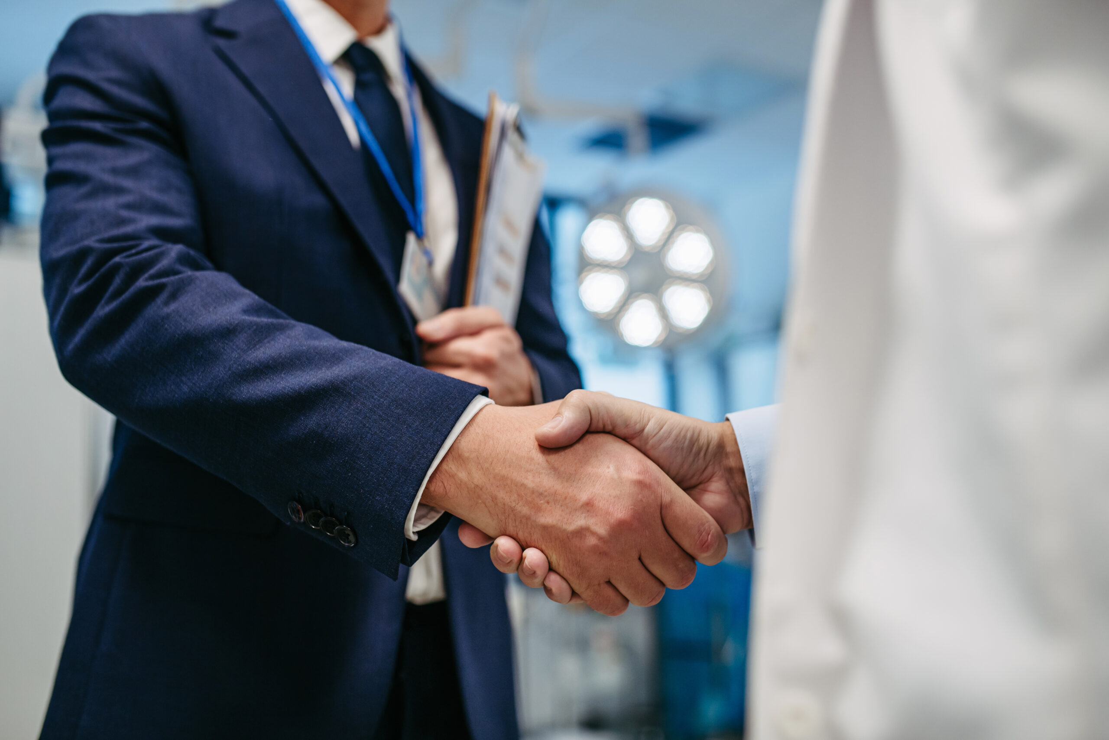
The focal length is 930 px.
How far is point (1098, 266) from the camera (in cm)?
38.8
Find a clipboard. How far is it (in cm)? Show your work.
Pixel: (504, 212)
Edges: (506, 321), (510, 105)
Size in pixels = sqrt((510 - 506)**2 + (321 - 105)**2) = 216 px
Physical size ~ 21.3 cm
Depth = focal length * physical size / size in pixels = 930 * 21.3 / 216 = 91.7 cm
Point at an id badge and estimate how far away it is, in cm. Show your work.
Pixel: (418, 281)
Edges: (409, 232), (425, 320)
Size in pixels = sqrt((425 - 409)**2 + (320 - 232)**2) = 89 px
Physical size ~ 8.1 cm
Depth = focal length * physical size / size in pixels = 930 * 8.1 / 89 = 84.6 cm
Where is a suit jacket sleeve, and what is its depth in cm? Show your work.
Pixel: (214, 323)
Edges: (46, 96), (414, 558)
Size in pixels = sqrt((414 - 46)**2 + (558 - 96)**2) = 591 px
Physical size ~ 41.7 cm
Depth = focal length * physical size / size in pixels = 930 * 41.7 / 591 = 65.6 cm
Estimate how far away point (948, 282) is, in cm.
40.5
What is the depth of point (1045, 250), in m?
0.394
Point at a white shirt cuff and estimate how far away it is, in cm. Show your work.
Pixel: (429, 512)
Edges: (408, 538), (476, 396)
Size in pixels = sqrt((476 - 408)**2 + (538 - 396)**2) = 157 px
Physical size ~ 11.2 cm
Depth = focal length * physical size / size in pixels = 930 * 11.2 / 157 = 66.3 cm
